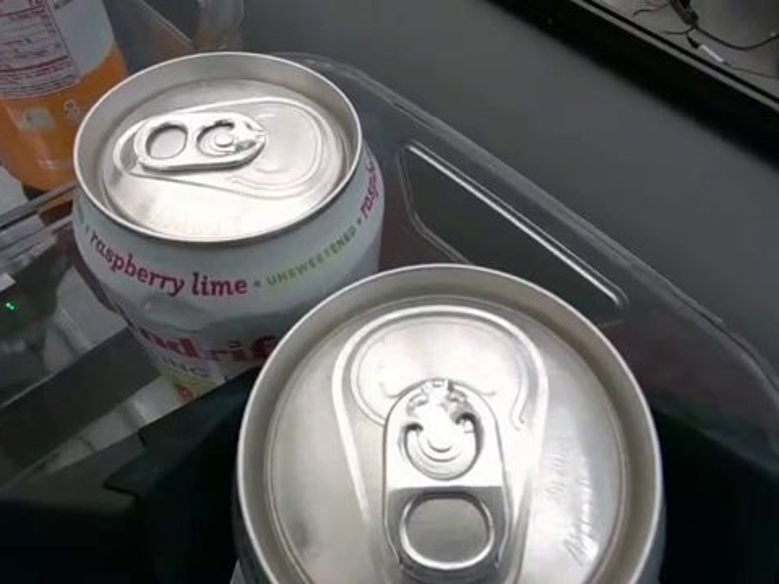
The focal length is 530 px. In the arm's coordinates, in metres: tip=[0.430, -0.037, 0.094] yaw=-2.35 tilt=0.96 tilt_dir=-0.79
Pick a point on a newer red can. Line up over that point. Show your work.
Newer red can: pixel (445, 425)
Where the gripper would land: (436, 384)
Gap right in the picture: about -0.003 m
Gap up in the picture: about -0.018 m
Picture right, in the arm's axes = (cos(yaw), sin(yaw)) = (cos(-2.35), sin(-2.35)) = (-0.703, -0.711)
Picture up, in the arm's axes = (-sin(yaw), cos(yaw)) = (0.711, -0.703)
Move = gap right * picture right + gap up * picture up = -0.003 * (-0.703, -0.711) + (-0.018) * (0.711, -0.703) = (-0.011, 0.015) m
New position = tip + move = (0.430, -0.037) + (-0.011, 0.015) = (0.419, -0.022) m
Length of the move = sqrt((-0.011)^2 + 0.015^2) = 0.019 m
Lined up before moving (within 0.02 m)? 0.019 < 0.02, so yes
